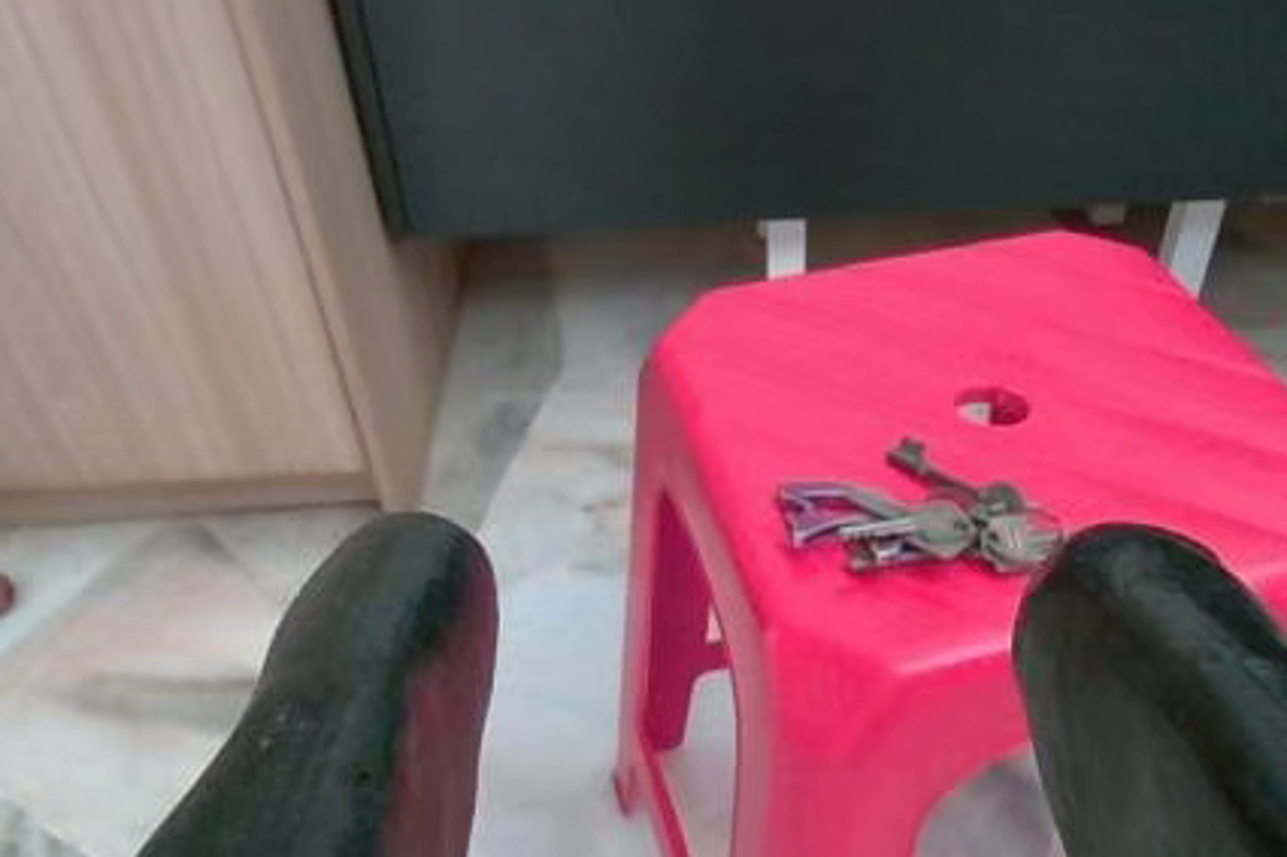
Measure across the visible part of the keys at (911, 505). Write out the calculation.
Actual size ≈ 10.0 cm
Edge pixels: (779, 503), (1039, 508)
Size in the image = √((1039 − 779)² + (508 − 503)²) = 260 px
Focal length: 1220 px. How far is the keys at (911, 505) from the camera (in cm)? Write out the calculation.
Distance from the camera = focal length × actual size / size in the image = 1220 × 10.0 / 260 = 46.9 cm
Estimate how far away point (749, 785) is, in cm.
50.1
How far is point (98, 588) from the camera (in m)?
1.10
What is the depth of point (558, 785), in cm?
93.2
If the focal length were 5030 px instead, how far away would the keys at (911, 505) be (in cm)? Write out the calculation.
Distance from the camera = focal length × actual size / size in the image = 5030 × 10.0 / 260 = 193.5 cm
